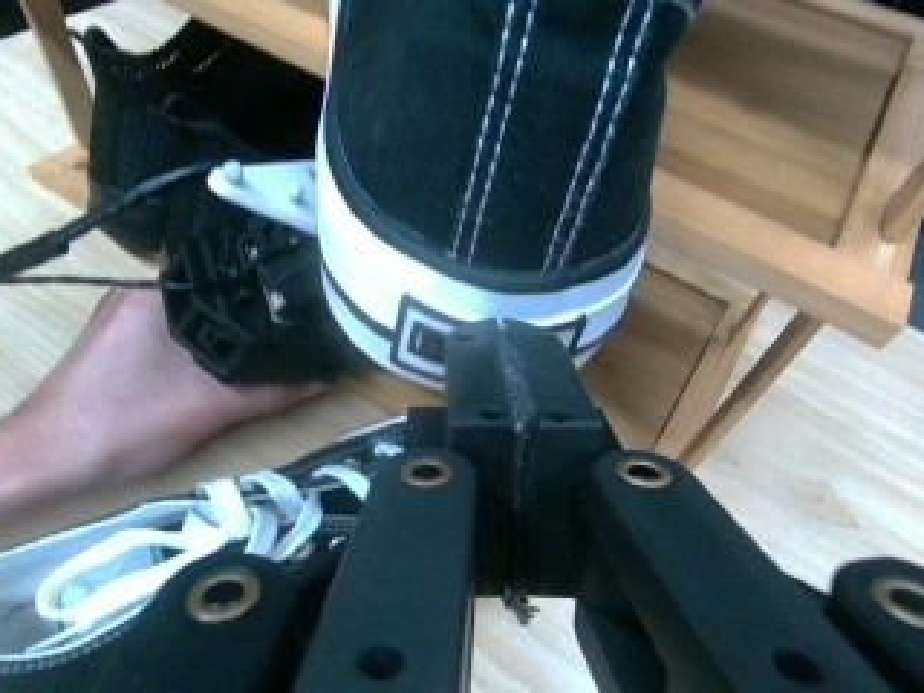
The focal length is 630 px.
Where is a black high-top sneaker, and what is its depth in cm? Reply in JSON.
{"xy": [492, 111], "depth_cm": 13.0}
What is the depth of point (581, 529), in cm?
7.9
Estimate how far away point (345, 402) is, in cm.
35.0
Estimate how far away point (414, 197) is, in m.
0.145
